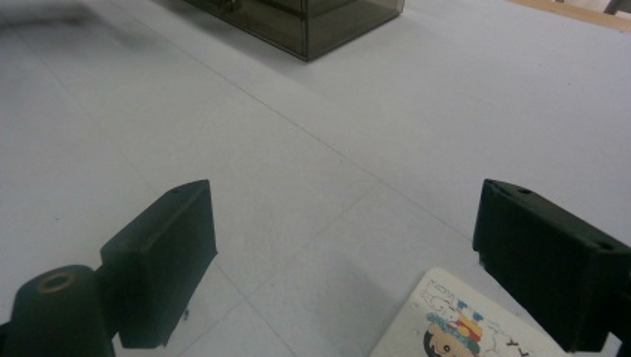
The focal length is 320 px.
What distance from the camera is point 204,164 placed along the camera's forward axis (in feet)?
0.62

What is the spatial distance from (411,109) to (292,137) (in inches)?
3.35

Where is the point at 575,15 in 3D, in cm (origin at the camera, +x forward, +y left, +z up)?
(32.5, -26.3, 16.5)

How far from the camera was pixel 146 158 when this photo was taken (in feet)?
0.63

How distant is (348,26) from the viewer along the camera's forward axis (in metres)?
0.27

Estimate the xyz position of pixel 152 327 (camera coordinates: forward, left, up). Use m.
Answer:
(0.064, 0.032, -0.030)

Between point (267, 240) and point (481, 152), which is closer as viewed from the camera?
point (267, 240)

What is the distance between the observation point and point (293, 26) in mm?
247

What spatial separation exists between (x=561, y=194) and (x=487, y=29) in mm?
195

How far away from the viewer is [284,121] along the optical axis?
0.21m

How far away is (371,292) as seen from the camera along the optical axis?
139 mm

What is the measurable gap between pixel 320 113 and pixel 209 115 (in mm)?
75

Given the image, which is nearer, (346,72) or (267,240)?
(267,240)

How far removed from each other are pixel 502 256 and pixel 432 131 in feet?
0.44

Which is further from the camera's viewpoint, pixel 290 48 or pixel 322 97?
pixel 290 48

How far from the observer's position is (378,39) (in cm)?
28.6

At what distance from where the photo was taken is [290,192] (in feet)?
0.57

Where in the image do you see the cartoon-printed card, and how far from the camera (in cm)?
(462, 327), 12.7 cm
